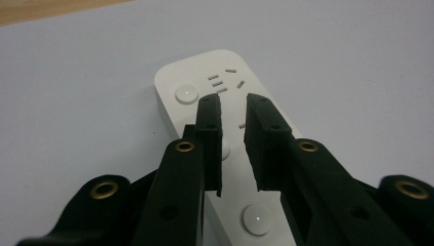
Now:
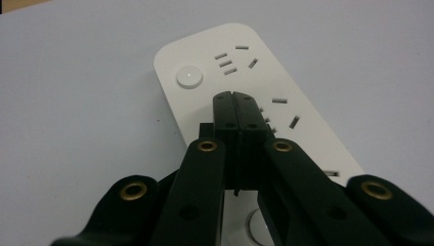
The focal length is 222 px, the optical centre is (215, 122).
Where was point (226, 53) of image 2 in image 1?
[218, 75]
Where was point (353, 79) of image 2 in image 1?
[322, 99]
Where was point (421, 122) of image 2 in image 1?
[374, 135]
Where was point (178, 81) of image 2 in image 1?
[177, 97]
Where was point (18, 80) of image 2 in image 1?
[15, 92]
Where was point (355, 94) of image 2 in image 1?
[323, 112]
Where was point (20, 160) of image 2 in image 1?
[18, 169]
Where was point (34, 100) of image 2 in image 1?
[31, 112]
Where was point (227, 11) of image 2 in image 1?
[215, 38]
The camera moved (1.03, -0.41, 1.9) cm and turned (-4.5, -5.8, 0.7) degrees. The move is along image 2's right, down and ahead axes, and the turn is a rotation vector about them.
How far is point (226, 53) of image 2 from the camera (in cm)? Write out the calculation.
Same point in image 1: (218, 75)
Lens distortion: small
Without the rotation = (218, 75) rotated by (4.5, 5.8, -0.7) degrees = (240, 56)
Parallax in x = 240 - 226 = 14 px
Pixels from centre = 240 - 215 = 25 px
Depth = (focal length × move right - pixels from centre × move ahead) / parallax = (222 × 1.03 - 25 × 1.9) / 14 = (228.66 - 47.5) / 14 = 181.16 / 14 = 12.9 cm
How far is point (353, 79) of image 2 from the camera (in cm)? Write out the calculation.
Same point in image 1: (322, 99)
Lens distortion: small
Without the rotation = (322, 99) rotated by (4.5, 5.8, -0.7) degrees = (352, 78)
Parallax in x = 352 - 353 = -1 px, too small to triangulate
Depth ≈ 15.9 cm
